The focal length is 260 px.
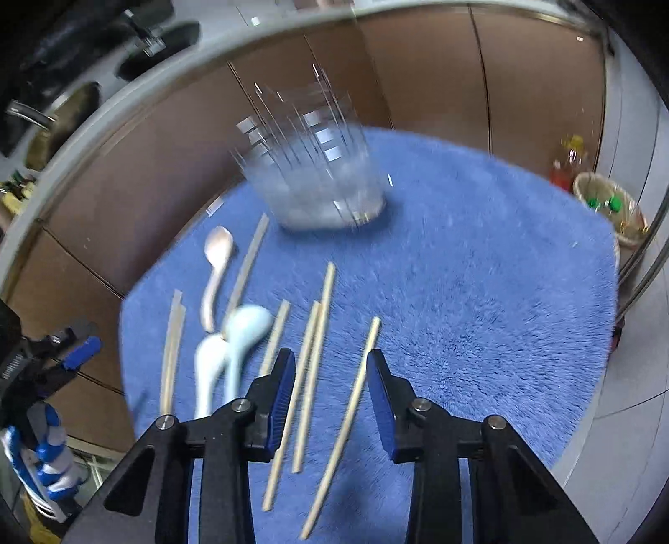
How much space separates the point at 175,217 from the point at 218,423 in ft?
1.980

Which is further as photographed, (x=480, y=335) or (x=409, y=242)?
(x=409, y=242)

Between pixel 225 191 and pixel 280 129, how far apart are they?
451 millimetres

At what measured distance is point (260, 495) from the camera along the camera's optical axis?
0.158m

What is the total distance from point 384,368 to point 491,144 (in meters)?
1.071

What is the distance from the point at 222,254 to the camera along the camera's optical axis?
1.084 feet

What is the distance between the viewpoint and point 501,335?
16.7 centimetres

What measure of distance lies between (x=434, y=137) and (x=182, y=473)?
4.008 ft

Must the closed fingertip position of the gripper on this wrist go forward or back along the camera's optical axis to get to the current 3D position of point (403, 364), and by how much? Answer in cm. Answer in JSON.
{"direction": "forward", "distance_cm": 5.7}

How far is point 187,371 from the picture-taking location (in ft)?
0.839

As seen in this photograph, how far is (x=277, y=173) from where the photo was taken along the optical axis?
241mm

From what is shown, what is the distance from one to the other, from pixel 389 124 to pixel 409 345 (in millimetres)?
1131

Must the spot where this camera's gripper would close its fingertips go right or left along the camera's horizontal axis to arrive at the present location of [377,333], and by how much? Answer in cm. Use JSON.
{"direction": "right", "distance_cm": 3.7}

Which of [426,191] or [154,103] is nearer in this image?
[426,191]

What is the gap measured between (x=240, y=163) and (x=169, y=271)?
0.260 meters

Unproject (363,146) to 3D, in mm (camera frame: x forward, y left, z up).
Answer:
(226, -33, 144)

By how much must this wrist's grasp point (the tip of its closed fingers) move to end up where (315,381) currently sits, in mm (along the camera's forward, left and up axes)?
(74, 14, -38)

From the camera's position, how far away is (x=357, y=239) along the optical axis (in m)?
0.274

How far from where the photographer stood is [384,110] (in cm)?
90.5

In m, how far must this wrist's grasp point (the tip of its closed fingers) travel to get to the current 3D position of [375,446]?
0.086

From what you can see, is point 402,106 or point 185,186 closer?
point 185,186

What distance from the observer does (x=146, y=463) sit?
0.154 feet

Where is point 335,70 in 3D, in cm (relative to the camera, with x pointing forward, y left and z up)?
(64.4, -1.6, 76.0)

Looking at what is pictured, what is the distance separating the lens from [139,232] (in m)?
0.458

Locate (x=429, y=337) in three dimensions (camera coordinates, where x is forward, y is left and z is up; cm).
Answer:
(19.0, -7.8, -3.7)

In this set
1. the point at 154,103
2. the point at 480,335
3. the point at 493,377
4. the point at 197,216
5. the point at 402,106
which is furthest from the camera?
the point at 402,106

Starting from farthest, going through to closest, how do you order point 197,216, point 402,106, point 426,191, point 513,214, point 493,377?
point 402,106
point 197,216
point 426,191
point 513,214
point 493,377
